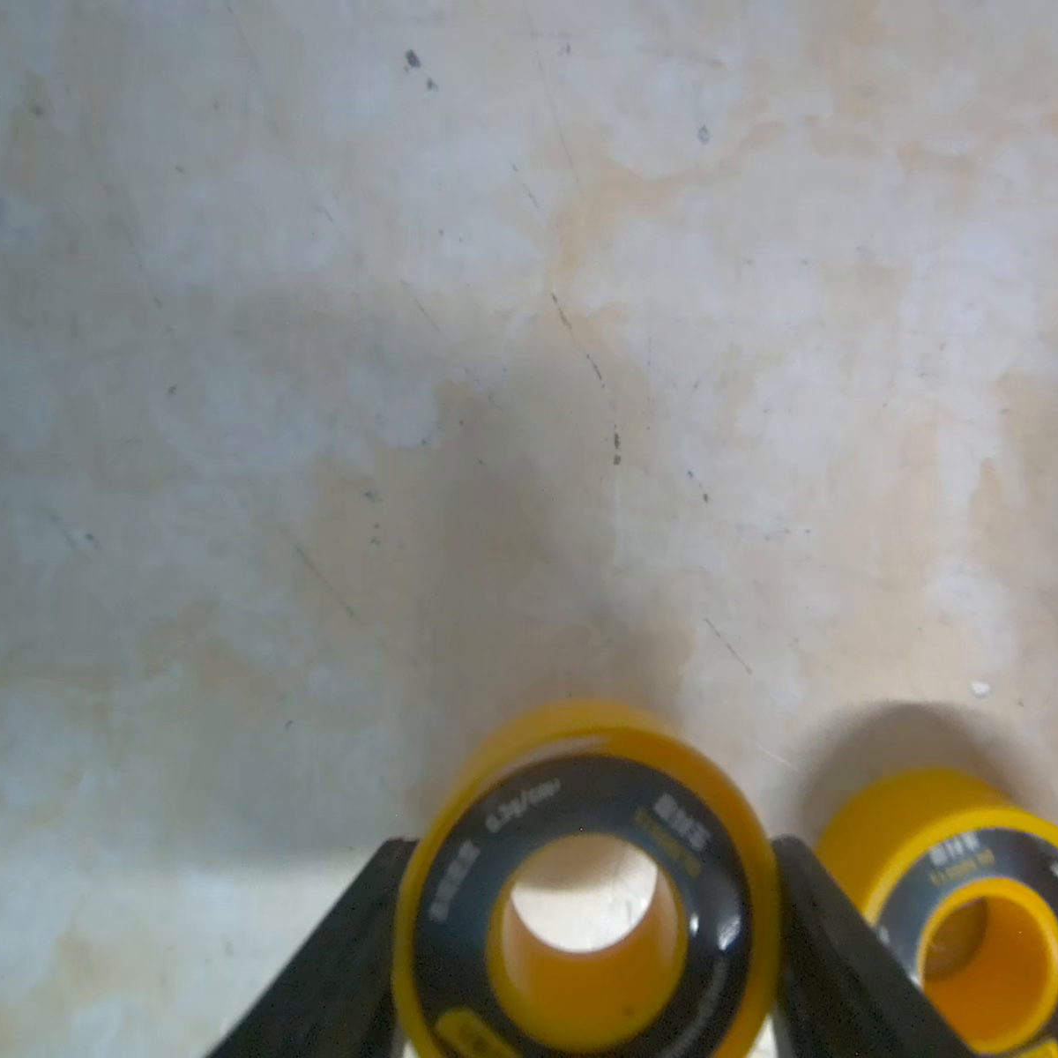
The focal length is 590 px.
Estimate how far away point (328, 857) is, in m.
0.114
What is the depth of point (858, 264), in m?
0.125
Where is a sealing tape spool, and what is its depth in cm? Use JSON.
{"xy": [578, 769], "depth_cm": 7.1}
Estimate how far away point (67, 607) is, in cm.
11.2
